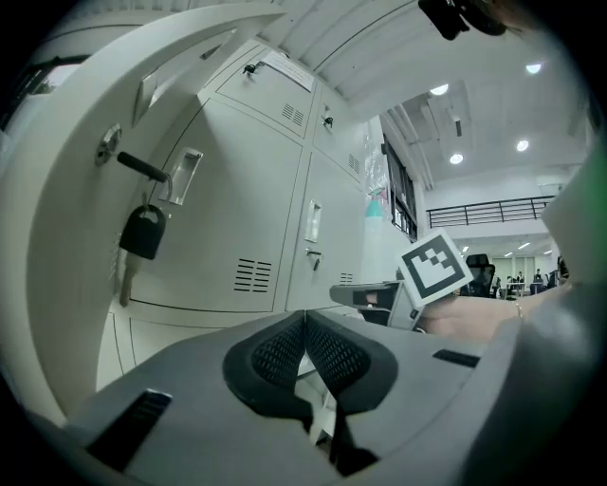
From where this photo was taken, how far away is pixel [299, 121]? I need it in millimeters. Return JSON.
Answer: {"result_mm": 358}
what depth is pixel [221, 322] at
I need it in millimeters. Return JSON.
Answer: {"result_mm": 222}
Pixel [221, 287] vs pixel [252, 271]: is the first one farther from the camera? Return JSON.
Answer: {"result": false}
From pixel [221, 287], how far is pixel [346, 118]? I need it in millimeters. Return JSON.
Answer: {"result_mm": 812}
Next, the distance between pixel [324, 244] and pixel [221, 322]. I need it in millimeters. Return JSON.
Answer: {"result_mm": 295}
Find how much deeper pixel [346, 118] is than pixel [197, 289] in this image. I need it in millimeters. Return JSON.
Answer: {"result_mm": 334}
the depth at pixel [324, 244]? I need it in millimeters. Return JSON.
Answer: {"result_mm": 379}
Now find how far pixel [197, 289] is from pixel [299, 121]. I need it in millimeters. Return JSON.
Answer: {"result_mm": 499}
